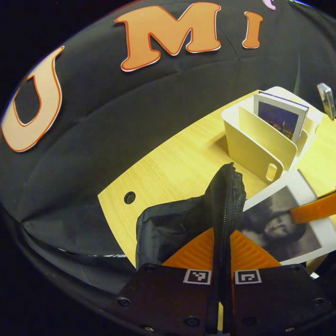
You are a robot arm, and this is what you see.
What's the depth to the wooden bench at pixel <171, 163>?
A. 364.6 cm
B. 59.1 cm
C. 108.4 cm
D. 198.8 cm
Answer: B. 59.1 cm
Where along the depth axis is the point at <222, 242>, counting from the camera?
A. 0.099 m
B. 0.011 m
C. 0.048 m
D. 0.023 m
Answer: A. 0.099 m
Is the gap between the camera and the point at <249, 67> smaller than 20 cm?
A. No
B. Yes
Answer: A. No
